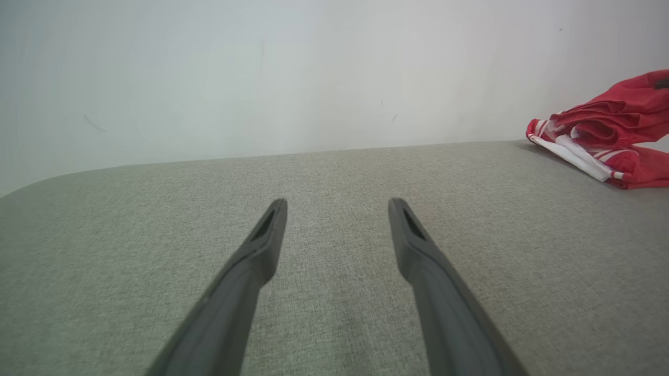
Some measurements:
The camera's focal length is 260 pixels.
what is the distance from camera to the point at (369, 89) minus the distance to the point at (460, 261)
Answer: ~29.4 centimeters.
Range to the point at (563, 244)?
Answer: ~19.6 centimeters.
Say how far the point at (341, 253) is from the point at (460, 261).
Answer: ~8.5 centimeters.
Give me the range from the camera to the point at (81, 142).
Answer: ~40.9 centimeters.
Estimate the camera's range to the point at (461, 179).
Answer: ~27.9 centimeters.
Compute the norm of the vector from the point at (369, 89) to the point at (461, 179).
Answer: ~26.8 centimeters.
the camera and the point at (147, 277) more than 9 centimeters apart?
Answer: Yep.
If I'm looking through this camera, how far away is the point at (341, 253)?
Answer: ~18.3 centimeters.
